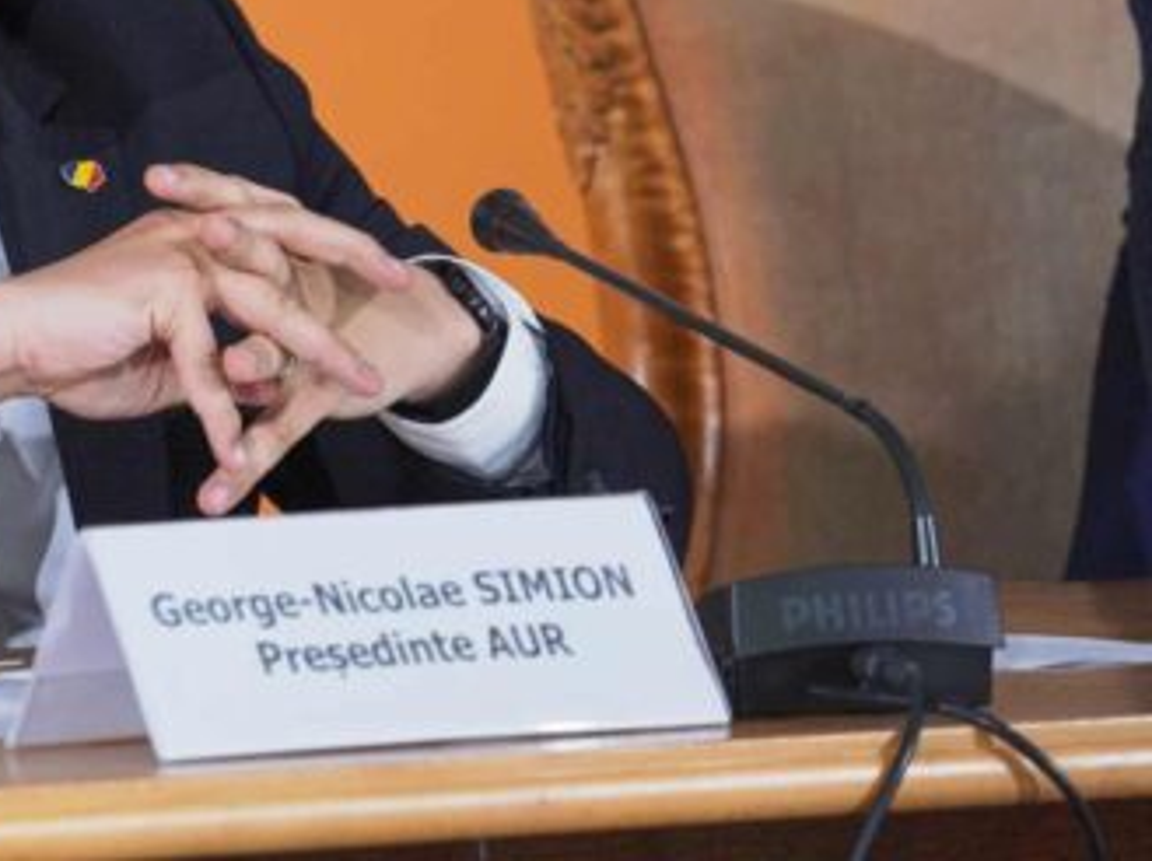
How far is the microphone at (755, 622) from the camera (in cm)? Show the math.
Edge pixels: (510, 188), (800, 716)
Real size across the line of sight ≈ 25.0 cm
Apparent size = √((800 − 510)² + (716 − 188)²) = 602 px
Focal length ≈ 25650 px
Depth = focal length × real size / apparent size = 25650 × 25.0 / 602 = 1065.2 cm
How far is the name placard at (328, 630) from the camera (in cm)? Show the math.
Edge pixels: (30, 663), (702, 625)
Real size across the line of sight ≈ 27.3 cm
Apparent size = √((702 − 30)² + (663 − 625)²) = 673 px
Depth = focal length × real size / apparent size = 25650 × 27.3 / 673 = 1040.5 cm
